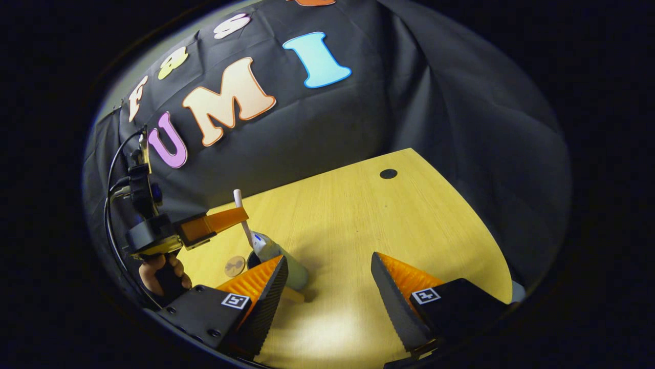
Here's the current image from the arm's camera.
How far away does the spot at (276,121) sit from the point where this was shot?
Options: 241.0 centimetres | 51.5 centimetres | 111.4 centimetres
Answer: 51.5 centimetres
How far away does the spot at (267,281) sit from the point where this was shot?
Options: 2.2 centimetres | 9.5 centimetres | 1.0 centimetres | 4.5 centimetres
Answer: 9.5 centimetres
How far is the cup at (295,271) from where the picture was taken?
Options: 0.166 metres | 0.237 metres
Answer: 0.237 metres
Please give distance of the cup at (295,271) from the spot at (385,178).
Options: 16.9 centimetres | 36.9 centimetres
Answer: 36.9 centimetres
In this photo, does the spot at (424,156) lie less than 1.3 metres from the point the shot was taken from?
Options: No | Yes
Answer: Yes
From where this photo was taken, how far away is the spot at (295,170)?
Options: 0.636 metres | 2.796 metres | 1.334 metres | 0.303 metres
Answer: 0.636 metres
